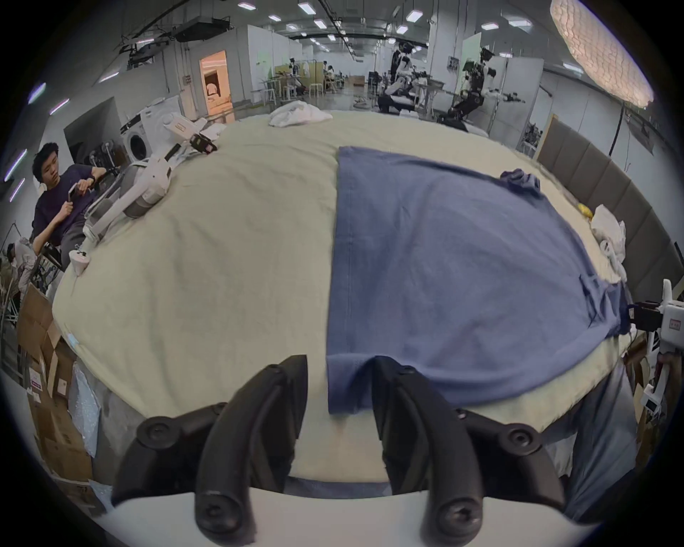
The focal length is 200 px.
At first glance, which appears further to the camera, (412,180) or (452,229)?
(412,180)

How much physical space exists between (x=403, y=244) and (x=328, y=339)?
0.452 feet

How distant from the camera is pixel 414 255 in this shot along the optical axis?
219 millimetres

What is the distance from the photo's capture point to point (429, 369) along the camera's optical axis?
0.148m

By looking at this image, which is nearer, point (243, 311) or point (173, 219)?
point (243, 311)

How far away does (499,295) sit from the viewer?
192mm

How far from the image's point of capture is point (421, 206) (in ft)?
0.911

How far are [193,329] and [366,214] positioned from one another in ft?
0.797

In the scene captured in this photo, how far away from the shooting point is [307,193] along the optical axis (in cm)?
28.6

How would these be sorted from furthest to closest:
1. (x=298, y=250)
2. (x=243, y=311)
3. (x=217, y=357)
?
1. (x=298, y=250)
2. (x=243, y=311)
3. (x=217, y=357)

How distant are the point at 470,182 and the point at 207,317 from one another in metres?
0.511

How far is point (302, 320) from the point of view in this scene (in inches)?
6.86

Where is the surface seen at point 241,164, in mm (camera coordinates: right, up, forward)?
(-221, 240, 364)

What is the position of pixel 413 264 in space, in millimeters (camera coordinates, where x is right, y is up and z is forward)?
(77, 10, 211)

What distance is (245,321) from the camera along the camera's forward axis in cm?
17.0

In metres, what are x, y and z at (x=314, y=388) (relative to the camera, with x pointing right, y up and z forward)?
(-0.022, -0.091, 0.142)

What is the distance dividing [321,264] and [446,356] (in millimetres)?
153

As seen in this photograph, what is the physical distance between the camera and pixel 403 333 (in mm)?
168

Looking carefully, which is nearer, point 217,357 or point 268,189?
point 217,357

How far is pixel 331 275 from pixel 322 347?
2.87 inches

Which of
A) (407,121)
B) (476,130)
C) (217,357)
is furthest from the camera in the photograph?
(476,130)

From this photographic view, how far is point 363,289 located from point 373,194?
16.6 cm

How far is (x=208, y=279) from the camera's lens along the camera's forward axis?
194 mm
